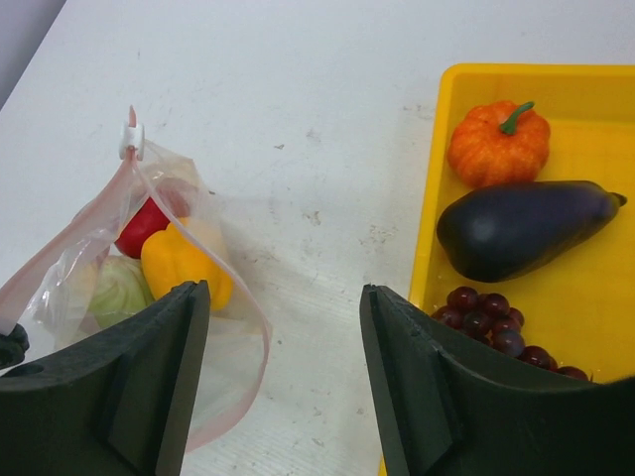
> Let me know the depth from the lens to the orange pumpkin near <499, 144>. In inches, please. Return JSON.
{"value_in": 14.4}
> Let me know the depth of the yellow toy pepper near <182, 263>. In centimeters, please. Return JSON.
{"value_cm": 36.0}
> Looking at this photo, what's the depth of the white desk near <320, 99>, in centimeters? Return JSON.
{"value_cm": 48.7}
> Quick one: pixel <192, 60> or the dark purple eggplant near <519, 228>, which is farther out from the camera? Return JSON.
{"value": "pixel <192, 60>"}
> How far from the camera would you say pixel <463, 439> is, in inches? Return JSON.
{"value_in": 2.6}
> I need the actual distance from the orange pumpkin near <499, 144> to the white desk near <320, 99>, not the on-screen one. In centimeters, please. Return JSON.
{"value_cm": 20.7}
